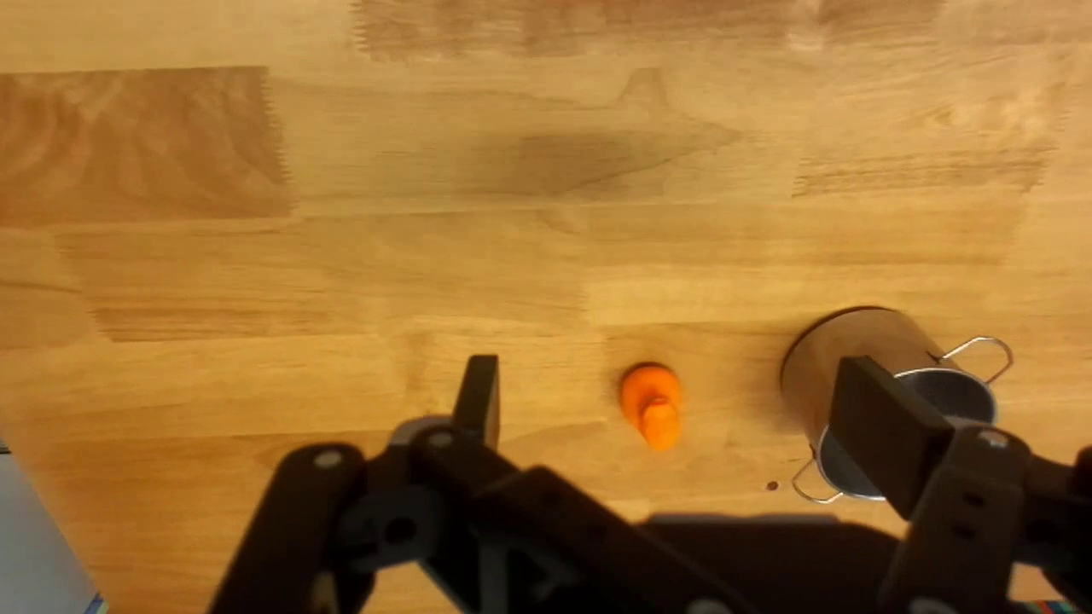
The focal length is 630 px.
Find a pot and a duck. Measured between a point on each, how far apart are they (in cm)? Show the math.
Pot: at (818, 367), depth ≈ 35.1 cm
Duck: at (651, 396), depth ≈ 37.3 cm
Offset across the image ≈ 9.2 cm
Depth offset = 37.3 - 35.1 = 2.2 cm
Straight-line distance = sqrt(offset across the image^2 + depth offset^2) = sqrt(9.2^2 + 2.2^2) = 9.5 cm
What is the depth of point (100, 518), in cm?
45.0
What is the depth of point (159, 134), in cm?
31.2
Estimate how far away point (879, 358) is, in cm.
33.0
